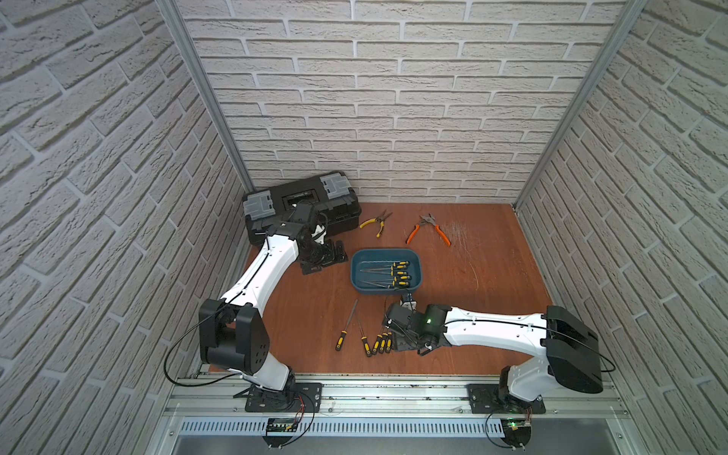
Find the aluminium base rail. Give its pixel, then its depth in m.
(366, 407), 0.746 m
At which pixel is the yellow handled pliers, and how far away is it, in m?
(382, 217), 1.173 m
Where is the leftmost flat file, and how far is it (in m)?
(339, 343), 0.840 m
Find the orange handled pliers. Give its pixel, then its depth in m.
(424, 220), 1.163 m
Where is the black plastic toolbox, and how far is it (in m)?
(265, 209), 0.961 m
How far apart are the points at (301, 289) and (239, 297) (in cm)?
51.4
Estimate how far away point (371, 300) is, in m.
0.941
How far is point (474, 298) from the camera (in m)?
0.949
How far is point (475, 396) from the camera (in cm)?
75.1
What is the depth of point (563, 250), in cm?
98.1
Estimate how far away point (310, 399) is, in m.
0.749
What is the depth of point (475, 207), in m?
1.232
